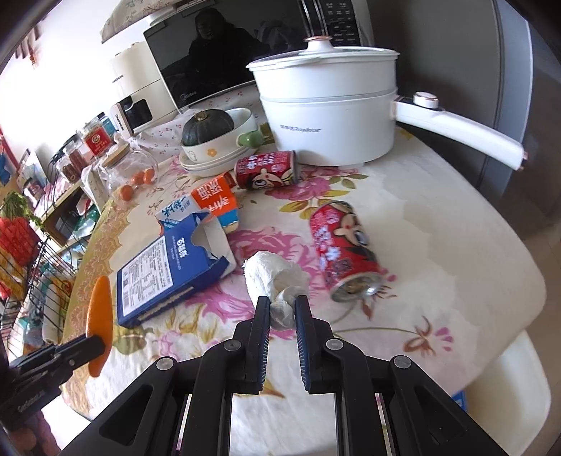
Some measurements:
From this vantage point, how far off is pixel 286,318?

11.5 centimetres

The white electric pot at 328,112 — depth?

25.0 centimetres

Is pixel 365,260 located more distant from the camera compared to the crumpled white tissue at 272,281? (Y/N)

Y

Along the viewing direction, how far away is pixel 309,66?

20.5 centimetres

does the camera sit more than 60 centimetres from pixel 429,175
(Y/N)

N

